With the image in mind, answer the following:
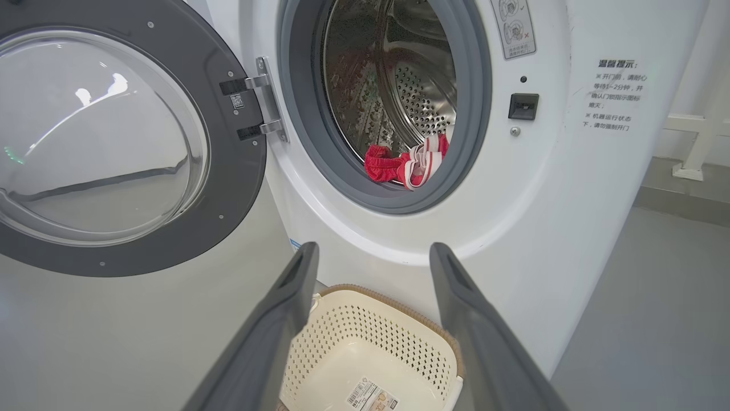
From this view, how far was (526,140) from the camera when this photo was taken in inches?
9.49

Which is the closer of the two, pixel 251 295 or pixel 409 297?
pixel 409 297

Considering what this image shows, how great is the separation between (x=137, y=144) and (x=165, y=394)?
46.1 cm

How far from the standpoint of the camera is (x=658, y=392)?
15.83 inches

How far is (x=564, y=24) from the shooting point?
178 mm

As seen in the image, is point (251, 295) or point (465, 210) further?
point (251, 295)

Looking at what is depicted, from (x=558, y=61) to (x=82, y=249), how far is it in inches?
25.18

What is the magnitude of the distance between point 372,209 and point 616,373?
482 mm

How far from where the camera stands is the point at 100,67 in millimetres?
330

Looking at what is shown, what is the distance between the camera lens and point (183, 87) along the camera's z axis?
38.1 centimetres

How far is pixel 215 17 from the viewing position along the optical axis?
1.309 ft

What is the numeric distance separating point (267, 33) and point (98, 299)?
2.805 feet

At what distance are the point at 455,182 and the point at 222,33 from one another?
1.339ft

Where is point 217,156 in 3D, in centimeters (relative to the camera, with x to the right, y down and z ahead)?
(-23.7, -8.1, 44.2)

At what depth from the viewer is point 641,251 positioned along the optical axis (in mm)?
630

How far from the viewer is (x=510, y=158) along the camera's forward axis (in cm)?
25.9

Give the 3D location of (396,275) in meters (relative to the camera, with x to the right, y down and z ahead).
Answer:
(0.050, 0.109, 0.447)

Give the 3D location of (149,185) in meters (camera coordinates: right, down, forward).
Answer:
(-0.332, -0.033, 0.419)

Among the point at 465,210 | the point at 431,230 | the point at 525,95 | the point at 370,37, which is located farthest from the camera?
the point at 370,37

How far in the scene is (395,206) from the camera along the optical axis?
394 millimetres

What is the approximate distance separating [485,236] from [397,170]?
0.18m

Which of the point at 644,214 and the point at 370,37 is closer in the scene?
the point at 370,37

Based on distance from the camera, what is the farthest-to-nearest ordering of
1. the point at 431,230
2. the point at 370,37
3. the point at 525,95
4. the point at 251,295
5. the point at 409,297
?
1. the point at 251,295
2. the point at 370,37
3. the point at 409,297
4. the point at 431,230
5. the point at 525,95
